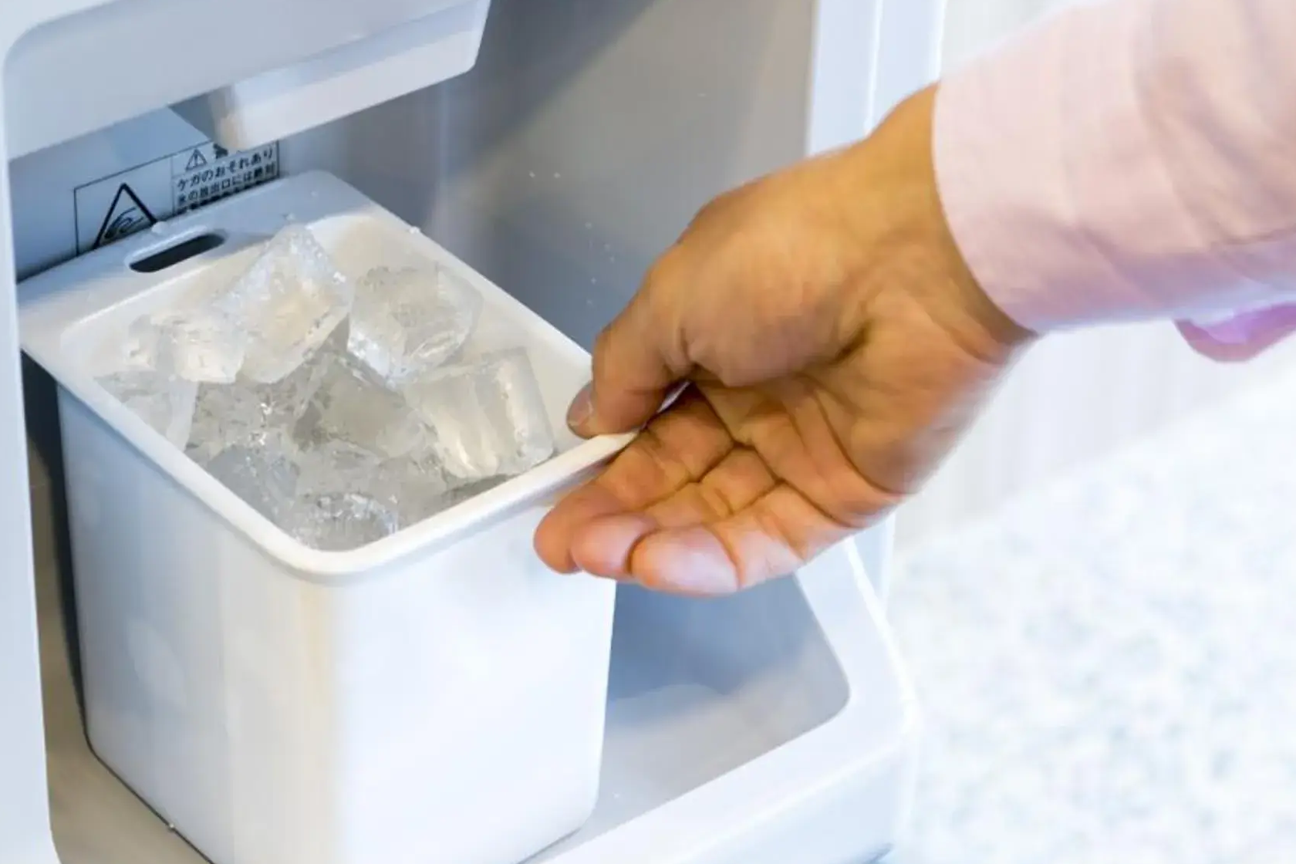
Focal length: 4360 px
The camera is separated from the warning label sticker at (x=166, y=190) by 1.39 m.
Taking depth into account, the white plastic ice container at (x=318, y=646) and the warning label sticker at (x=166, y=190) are 0.20 m apart.
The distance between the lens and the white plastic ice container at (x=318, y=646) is 1.25 m.
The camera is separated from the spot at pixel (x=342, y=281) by 1.35 m.
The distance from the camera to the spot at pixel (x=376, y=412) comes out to 1.37 m.
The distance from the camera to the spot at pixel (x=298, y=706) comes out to 1.27 m.
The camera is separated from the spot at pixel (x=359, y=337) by 1.36 m.
